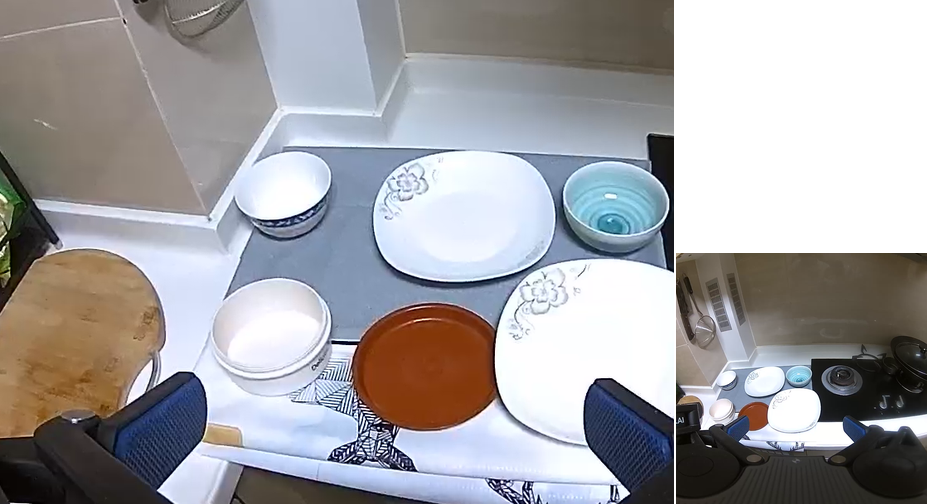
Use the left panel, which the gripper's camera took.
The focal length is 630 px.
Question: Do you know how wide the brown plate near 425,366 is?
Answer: Roughly 5.4 in.

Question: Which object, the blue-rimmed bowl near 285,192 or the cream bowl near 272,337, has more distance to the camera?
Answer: It would be the blue-rimmed bowl.

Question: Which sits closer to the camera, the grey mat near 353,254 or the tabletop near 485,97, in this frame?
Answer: Closer: the grey mat

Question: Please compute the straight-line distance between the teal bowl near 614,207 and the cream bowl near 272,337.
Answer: They're about 16.2 in apart.

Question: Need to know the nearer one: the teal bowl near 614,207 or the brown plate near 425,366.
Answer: The brown plate, by the look of it.

